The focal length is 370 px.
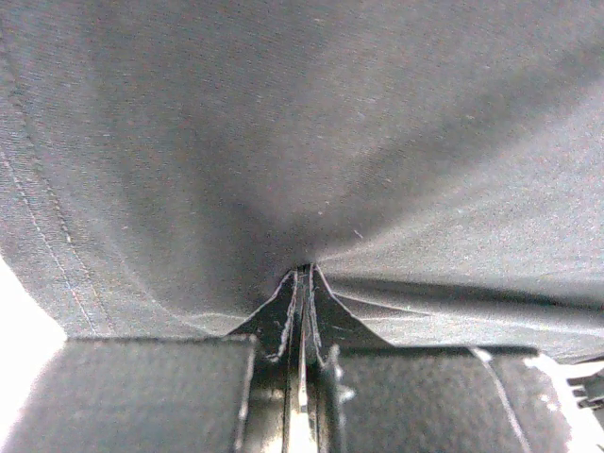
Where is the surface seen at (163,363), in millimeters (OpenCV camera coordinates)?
(-13, 12, 33)

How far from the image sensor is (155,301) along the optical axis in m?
0.148

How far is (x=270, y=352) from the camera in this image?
0.228 ft

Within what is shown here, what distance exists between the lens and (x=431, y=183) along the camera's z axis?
11.6cm

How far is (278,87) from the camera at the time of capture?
86 mm

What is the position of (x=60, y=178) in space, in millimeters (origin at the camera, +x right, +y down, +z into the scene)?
(-65, -13, 97)

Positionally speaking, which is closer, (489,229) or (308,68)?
(308,68)

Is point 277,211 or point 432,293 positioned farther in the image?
point 432,293

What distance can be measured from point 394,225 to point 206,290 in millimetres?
77

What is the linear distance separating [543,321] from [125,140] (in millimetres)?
257

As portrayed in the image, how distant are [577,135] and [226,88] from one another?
0.348 feet

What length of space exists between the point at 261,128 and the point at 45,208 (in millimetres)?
66

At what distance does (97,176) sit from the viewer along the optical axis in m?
0.097

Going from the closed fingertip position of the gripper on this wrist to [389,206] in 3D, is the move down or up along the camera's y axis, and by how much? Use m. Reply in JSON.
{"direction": "up", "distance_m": 0.026}

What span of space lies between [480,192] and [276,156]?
0.072 metres

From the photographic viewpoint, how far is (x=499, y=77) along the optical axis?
0.303 ft

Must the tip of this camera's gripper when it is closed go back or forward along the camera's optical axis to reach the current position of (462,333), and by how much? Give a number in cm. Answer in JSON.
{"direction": "forward", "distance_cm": 8.2}

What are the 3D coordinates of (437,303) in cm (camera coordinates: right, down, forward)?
(6.5, 3.8, 18.5)

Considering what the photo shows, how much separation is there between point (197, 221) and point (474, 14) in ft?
0.301

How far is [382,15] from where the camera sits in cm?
7.7

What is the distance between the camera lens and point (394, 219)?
0.126 m

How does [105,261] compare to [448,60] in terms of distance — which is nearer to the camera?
[448,60]

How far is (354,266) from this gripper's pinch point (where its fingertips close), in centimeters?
2.1

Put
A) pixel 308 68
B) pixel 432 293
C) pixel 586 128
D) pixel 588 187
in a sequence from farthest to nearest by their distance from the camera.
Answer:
pixel 432 293
pixel 588 187
pixel 586 128
pixel 308 68

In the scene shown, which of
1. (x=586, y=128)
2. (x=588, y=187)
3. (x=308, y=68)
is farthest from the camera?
(x=588, y=187)

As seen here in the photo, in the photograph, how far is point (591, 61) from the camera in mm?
93

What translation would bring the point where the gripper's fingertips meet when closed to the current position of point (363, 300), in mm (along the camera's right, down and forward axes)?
(27, 14, 17)
